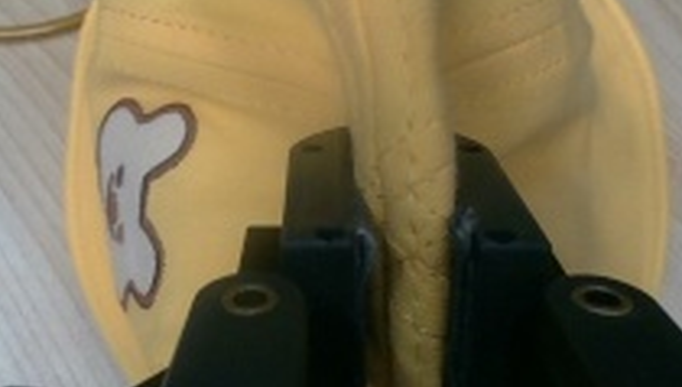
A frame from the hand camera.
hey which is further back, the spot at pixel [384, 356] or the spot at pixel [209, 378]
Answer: the spot at pixel [384, 356]
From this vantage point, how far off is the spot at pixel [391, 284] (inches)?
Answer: about 3.5 in
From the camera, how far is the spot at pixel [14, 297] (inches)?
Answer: about 9.4 in
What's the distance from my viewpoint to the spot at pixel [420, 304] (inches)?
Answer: about 3.4 in
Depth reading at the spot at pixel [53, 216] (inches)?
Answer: about 9.7 in
